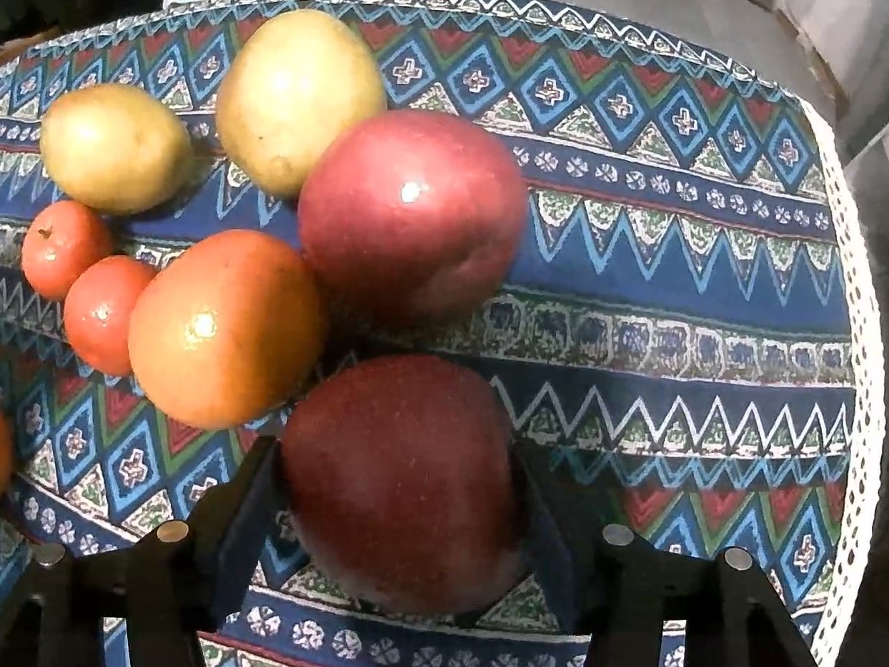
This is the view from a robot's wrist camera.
Can you estimate how wide the red apple at (415, 204) actually is?
=> 6.4cm
I'd like the distance from the camera to the red apple at (415, 204).
=> 10.6cm
Estimate, in the real 3D scene, the distance from the red apple at (415, 204) to the orange at (229, 327).
=> 5.7cm
